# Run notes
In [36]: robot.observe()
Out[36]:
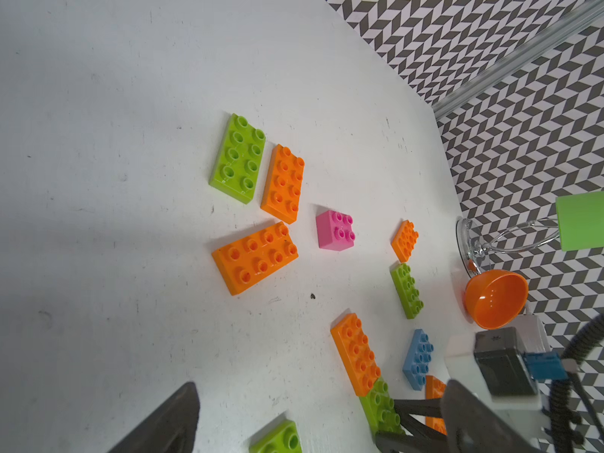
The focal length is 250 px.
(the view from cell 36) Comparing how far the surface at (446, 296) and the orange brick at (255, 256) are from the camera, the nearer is the orange brick at (255, 256).
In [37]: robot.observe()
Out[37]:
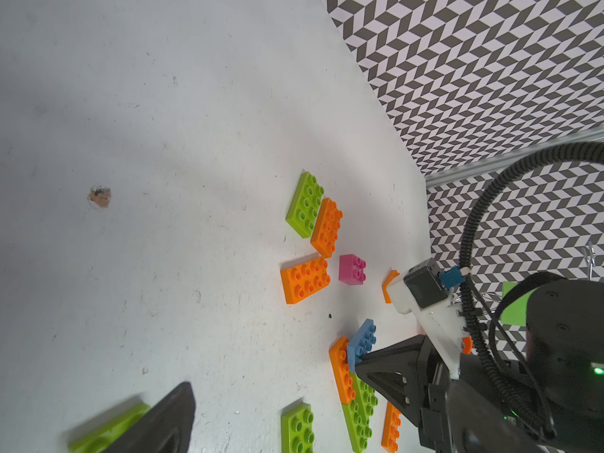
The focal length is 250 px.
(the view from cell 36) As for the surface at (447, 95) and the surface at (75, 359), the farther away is the surface at (447, 95).
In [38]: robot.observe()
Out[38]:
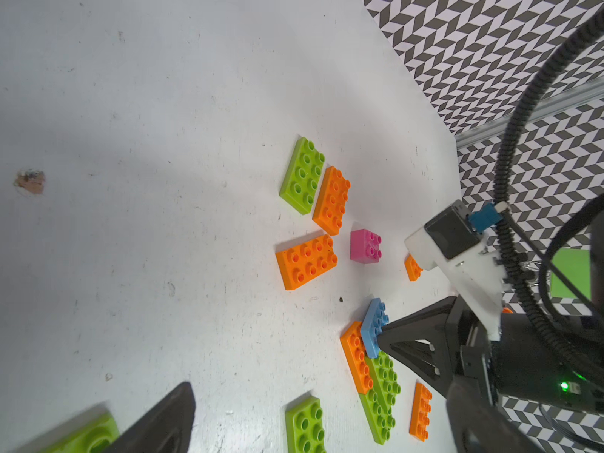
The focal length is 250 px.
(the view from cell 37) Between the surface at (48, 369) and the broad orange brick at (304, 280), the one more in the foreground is the surface at (48, 369).
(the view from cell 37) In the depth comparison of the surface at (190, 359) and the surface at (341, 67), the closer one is the surface at (190, 359).
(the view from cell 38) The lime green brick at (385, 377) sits 11 inches from the camera.
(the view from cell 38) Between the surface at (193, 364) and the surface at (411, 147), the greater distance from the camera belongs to the surface at (411, 147).
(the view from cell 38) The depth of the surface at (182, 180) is 7 inches.
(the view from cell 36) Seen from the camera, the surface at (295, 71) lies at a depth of 12 inches.
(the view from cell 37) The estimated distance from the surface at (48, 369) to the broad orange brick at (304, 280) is 7 inches.
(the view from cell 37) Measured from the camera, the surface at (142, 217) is 6 inches away.
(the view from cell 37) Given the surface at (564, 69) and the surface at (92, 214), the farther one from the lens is the surface at (564, 69).
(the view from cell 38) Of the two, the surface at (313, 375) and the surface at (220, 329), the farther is the surface at (313, 375).
